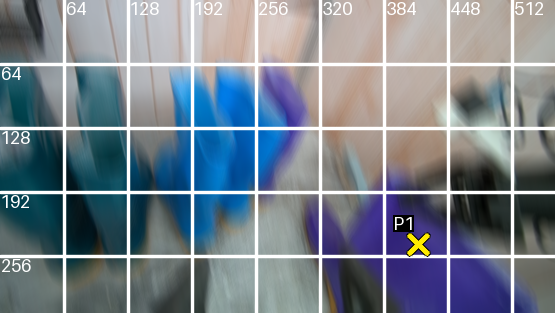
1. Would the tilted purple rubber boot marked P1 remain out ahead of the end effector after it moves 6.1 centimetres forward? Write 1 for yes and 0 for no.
1
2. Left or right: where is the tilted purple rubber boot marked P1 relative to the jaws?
right
